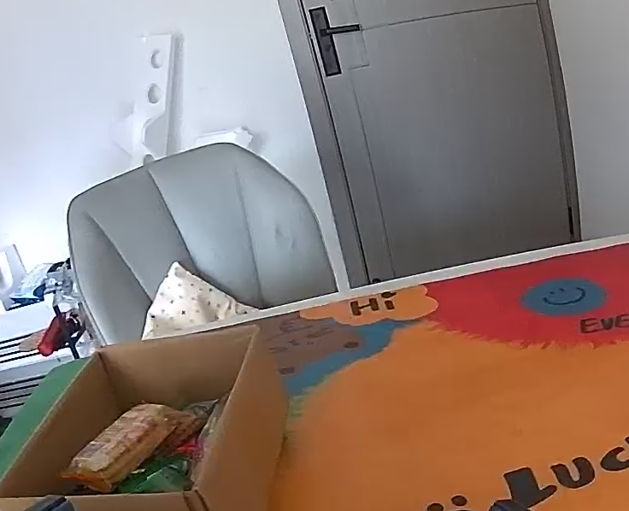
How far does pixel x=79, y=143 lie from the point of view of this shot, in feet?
About 7.0 ft.
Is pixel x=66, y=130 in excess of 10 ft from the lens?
No.
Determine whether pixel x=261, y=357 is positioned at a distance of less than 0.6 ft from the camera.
No.
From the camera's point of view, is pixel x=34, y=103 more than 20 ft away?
No.
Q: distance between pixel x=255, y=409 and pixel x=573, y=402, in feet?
About 0.8 ft.
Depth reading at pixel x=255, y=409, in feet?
About 1.5 ft.
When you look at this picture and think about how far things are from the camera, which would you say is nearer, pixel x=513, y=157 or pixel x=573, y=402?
Pixel x=573, y=402.
